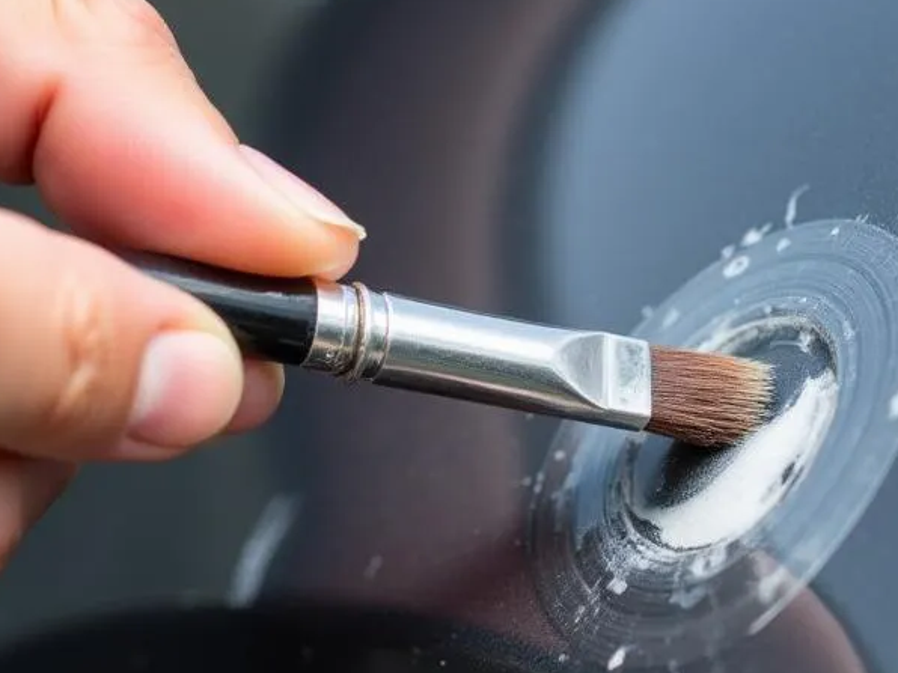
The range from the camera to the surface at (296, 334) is 10.7in.
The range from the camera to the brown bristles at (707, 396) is 10.4in.
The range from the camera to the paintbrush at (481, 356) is 10.8in.
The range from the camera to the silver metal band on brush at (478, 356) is 10.8in.
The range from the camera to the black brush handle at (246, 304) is 10.7in.
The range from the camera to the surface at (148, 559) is 12.5in.
